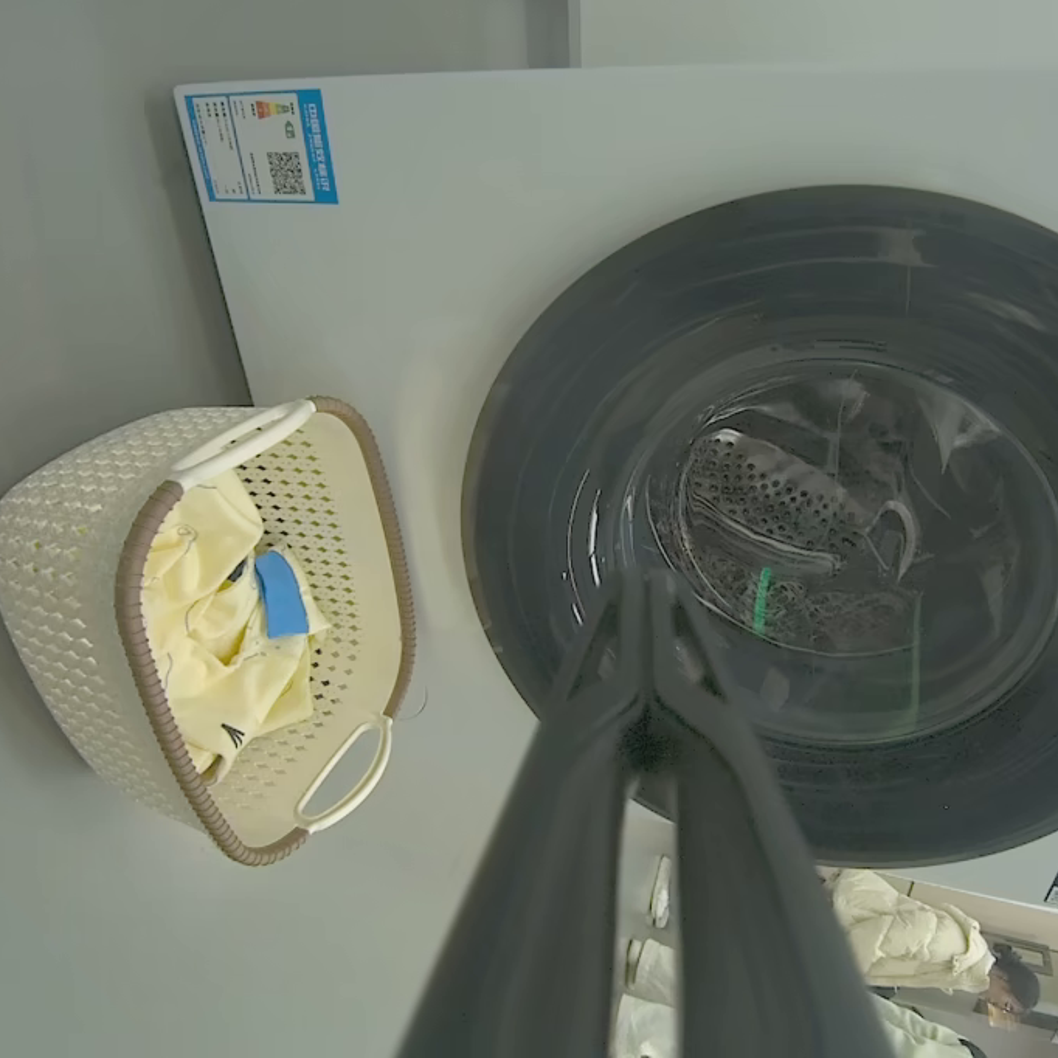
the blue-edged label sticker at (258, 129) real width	2.5 inches
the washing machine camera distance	15.6 inches
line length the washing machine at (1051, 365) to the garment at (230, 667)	21.7 inches
